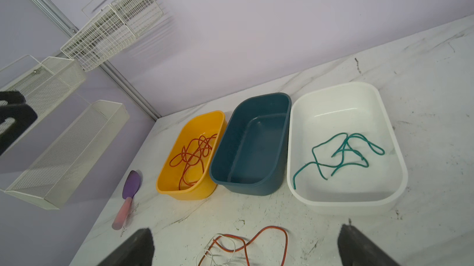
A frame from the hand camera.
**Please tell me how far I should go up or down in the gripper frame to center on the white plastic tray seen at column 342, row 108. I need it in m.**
down by 0.076 m

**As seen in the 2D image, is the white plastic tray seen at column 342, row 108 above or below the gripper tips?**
above

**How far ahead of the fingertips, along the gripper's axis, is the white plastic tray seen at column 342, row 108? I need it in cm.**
34.0 cm

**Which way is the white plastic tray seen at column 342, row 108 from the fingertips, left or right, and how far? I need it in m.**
right by 0.225 m

